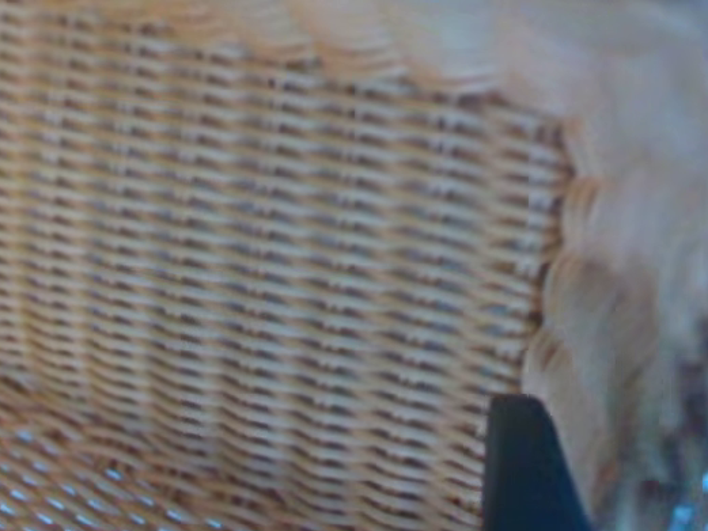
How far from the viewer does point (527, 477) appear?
9.9 centimetres

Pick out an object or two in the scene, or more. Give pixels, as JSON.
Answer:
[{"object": "woven wall", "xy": [260, 255]}]

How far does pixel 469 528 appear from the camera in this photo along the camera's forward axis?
22.3cm

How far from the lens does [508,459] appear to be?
0.338 feet

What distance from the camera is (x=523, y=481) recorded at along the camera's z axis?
97 millimetres
